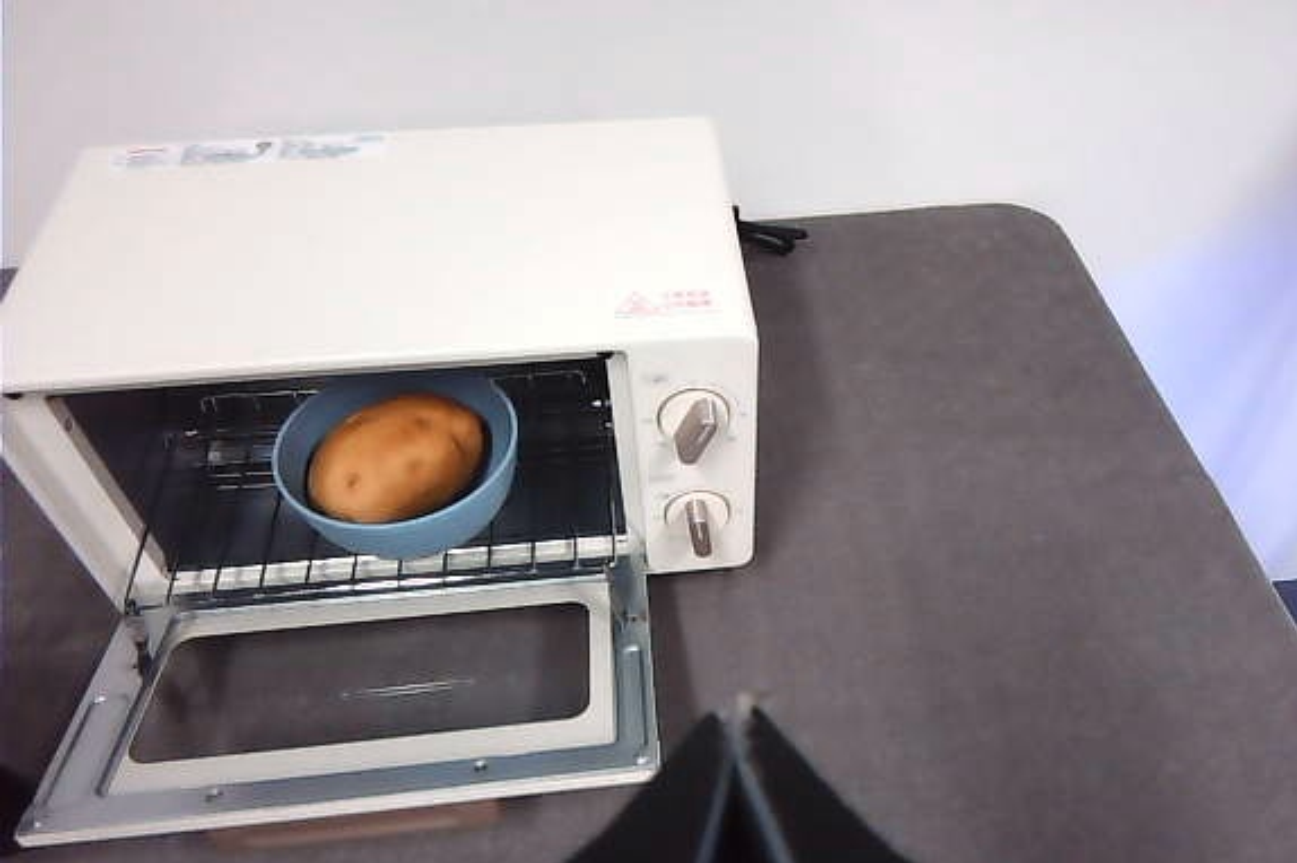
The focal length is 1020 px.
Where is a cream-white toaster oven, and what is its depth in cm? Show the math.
Pixel: (410, 251)
Edge pixels: (32, 498), (754, 459)
Span in the image = √((754 − 32)² + (498 − 459)²) = 723 px
Real span ≈ 35.5 cm
Distance = focal length × real span ÷ span in the image = 1020 × 35.5 ÷ 723 = 50.1 cm
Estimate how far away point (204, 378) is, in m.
0.456
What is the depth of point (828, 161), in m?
0.864
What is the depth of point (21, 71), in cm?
69.6
